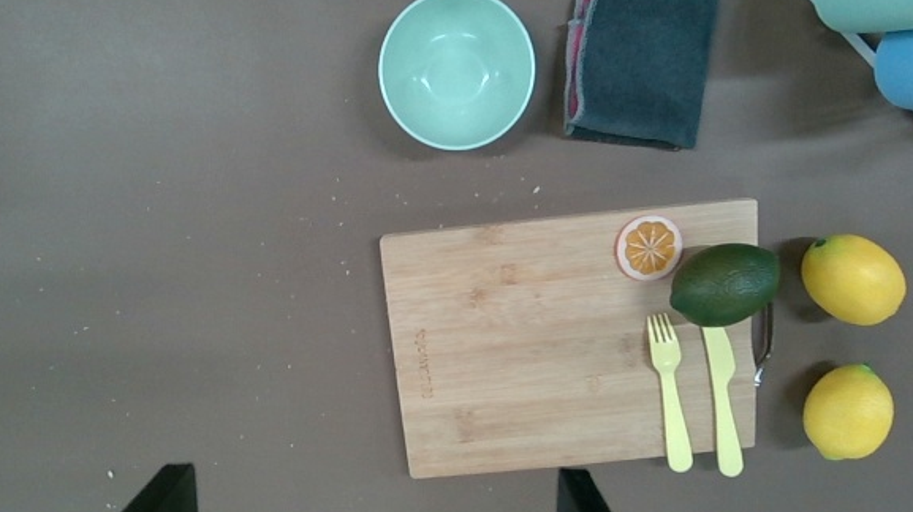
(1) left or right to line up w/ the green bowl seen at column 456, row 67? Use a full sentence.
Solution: To center on the green bowl seen at column 456, row 67, the arm must translate right.
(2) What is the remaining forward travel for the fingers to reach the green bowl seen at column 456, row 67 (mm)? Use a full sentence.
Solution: Depth-wise, along the approach, the green bowl seen at column 456, row 67 lies in front of the fingers by 365 mm.
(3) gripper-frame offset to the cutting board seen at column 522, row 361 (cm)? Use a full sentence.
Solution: The fingertips will meet the cutting board seen at column 522, row 361 after a gripper-frame move of 10.5 cm right, 7.8 cm down and 38.7 cm forward.
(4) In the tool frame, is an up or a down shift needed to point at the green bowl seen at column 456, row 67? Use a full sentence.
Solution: For pointing at the green bowl seen at column 456, row 67, the required vertical shift in the gripper's frame is up.
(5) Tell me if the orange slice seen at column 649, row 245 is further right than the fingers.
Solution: Yes.
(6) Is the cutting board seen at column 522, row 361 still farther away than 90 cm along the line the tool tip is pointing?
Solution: No.
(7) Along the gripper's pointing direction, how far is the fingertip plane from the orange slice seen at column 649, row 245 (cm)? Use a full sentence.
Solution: Looking down the gripper's axis, the fingertips are behind the orange slice seen at column 649, row 245 by 36.9 cm.
